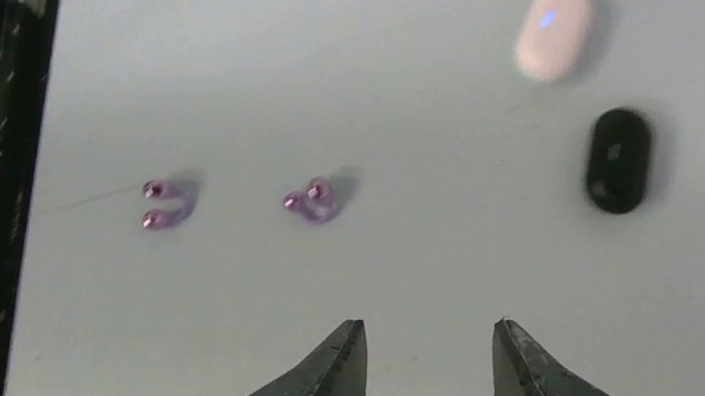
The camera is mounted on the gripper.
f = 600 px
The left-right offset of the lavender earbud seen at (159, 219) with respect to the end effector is six inches left.
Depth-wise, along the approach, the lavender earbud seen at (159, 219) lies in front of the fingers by six inches.
